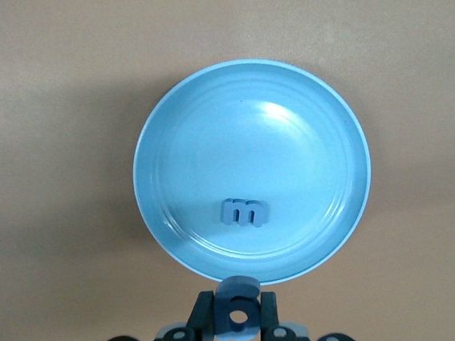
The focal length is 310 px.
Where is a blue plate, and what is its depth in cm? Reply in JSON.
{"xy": [251, 172], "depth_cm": 27.8}
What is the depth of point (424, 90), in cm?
26.2
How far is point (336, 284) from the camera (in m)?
0.33
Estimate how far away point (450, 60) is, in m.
0.26
